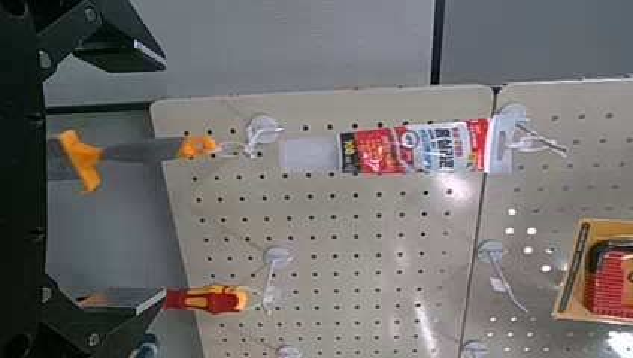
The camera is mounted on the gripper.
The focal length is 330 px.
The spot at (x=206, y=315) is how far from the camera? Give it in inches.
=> 18.9 in
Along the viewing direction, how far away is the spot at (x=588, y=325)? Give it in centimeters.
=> 46.5 cm
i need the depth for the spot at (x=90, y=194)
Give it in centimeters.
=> 45.6 cm
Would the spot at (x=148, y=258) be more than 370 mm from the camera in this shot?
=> Yes
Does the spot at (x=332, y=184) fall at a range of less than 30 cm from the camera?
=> No
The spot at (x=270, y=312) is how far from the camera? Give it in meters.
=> 0.472 m
